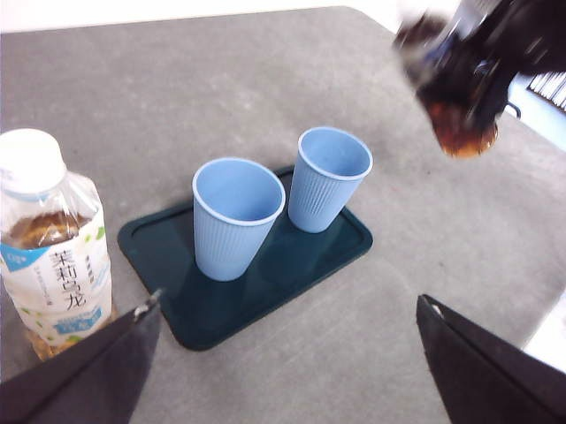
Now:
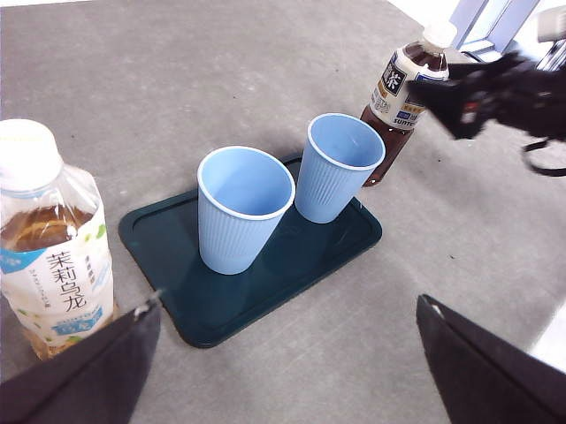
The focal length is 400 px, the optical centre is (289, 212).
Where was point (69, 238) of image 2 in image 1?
[71, 237]
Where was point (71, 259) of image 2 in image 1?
[72, 257]
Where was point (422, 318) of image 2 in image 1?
on the gripper
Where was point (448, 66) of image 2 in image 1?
moved
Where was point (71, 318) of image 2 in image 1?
[71, 317]
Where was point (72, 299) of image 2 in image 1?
[72, 297]
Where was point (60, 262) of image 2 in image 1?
[62, 261]
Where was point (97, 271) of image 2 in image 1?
[96, 271]
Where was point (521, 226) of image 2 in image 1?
[510, 235]
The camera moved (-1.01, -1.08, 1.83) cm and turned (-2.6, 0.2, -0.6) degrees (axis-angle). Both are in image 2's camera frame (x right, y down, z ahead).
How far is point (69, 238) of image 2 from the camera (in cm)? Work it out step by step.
In image 1: (71, 237)
Lens distortion: small
With the camera's turn undone = (71, 237) rotated by (2.6, -0.2, 0.6) degrees = (69, 217)
Shift in y = 217 - 238 = -21 px
Pixels from centre = 217 - 212 = 5 px
Depth = (focal length * move down - pixels from centre * move ahead) / shift = (400 * (-1.08) - 5 * 1.83) / (-21) = (-432 - 9.15) / (-21) = -441.15 / (-21) = 21.0 cm
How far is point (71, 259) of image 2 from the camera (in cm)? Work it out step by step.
In image 1: (72, 257)
Lens distortion: small
With the camera's turn undone = (72, 257) rotated by (2.6, -0.2, 0.6) degrees = (71, 236)
Shift in y = 236 - 259 = -23 px
Pixels from centre = 236 - 212 = 24 px
Depth = (focal length * move down - pixels from centre * move ahead) / shift = (400 * (-1.08) - 24 * 1.83) / (-23) = (-432 - 43.92) / (-23) = -475.92 / (-23) = 20.7 cm
